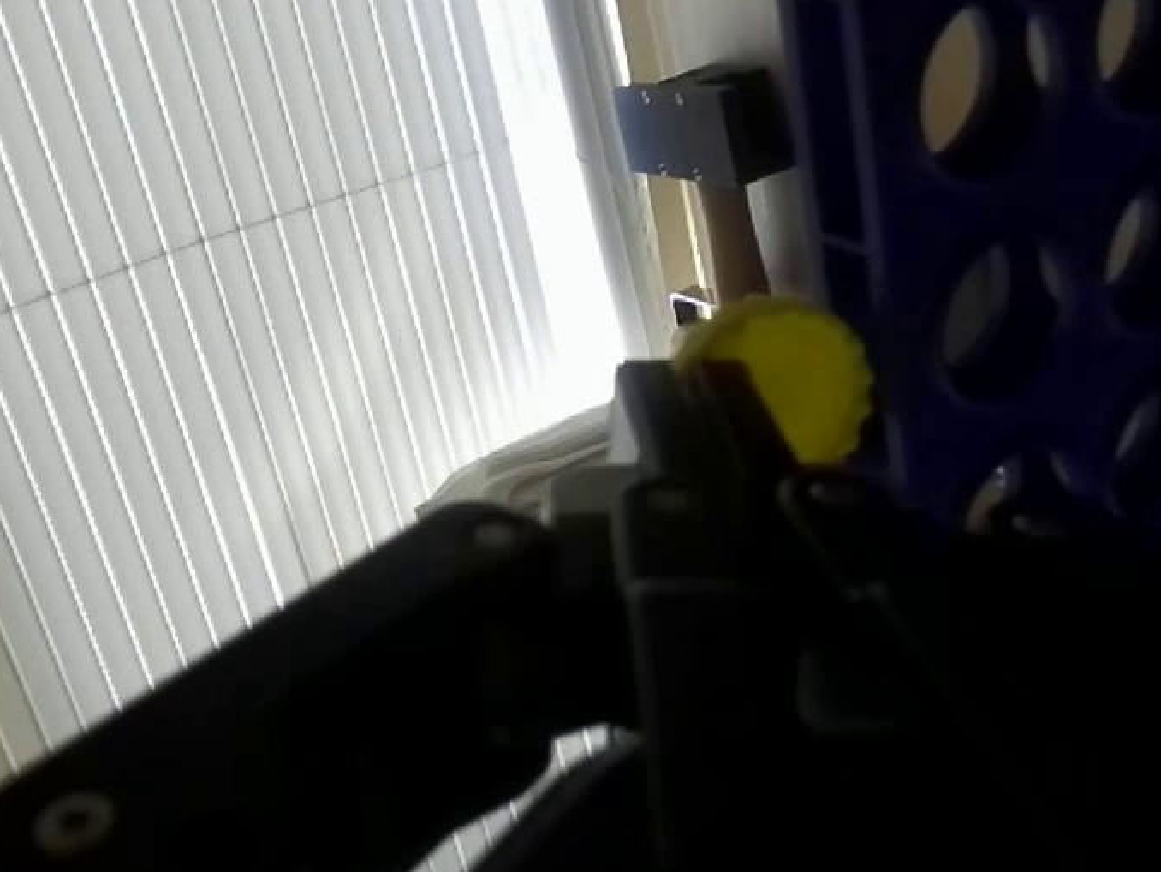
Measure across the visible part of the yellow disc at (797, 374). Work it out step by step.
Actual span ≈ 2.6 cm
Edges: (717, 312), (863, 424)
Span in the image = sqrt((863 - 717)^2 + (424 - 312)^2) = 184 px
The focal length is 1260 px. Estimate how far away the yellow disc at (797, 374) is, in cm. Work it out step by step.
Distance = focal length * actual span / span in the image = 1260 * 2.6 / 184 = 17.8 cm
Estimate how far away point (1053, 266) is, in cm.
18.3
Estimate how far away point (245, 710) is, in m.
0.095
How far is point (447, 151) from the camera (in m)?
0.722
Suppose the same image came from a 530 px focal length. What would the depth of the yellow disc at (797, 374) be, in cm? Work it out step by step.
Distance = focal length * actual span / span in the image = 530 * 2.6 / 184 = 7.5 cm
